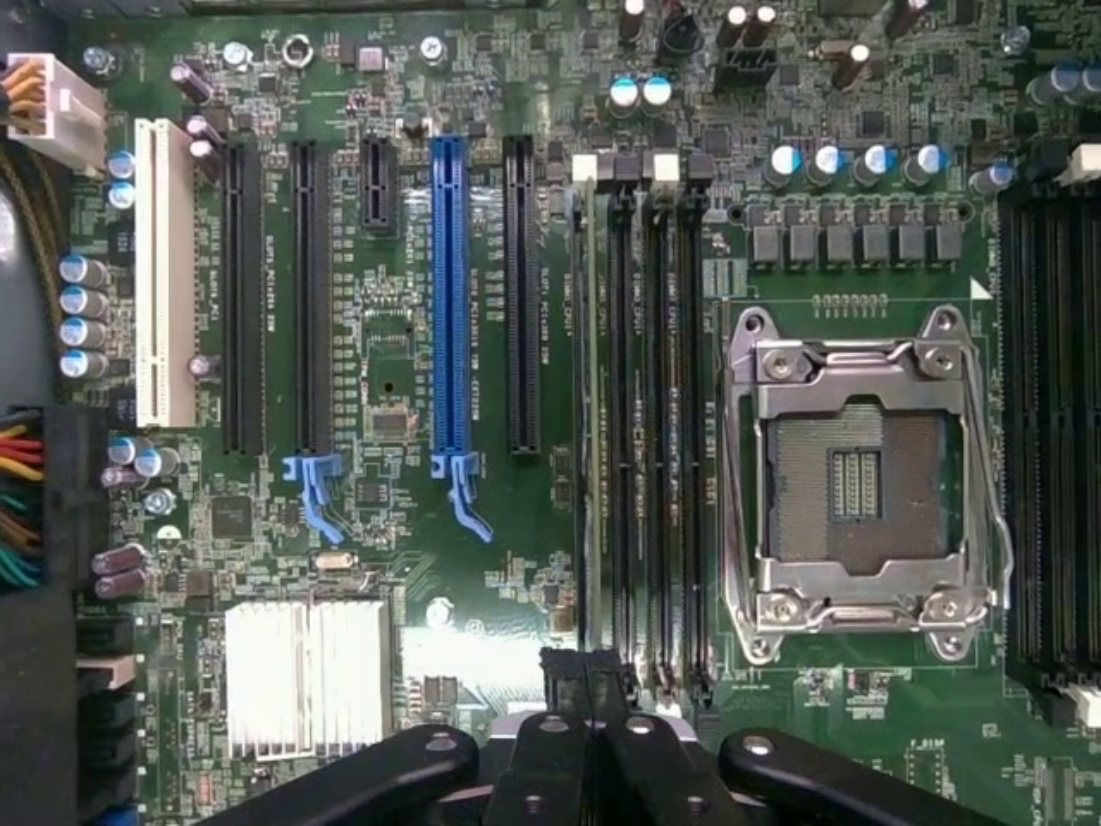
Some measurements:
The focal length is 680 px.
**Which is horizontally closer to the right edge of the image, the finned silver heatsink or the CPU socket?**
The CPU socket

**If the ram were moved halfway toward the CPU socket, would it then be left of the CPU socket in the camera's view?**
Yes

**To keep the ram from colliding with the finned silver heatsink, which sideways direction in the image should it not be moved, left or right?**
Left

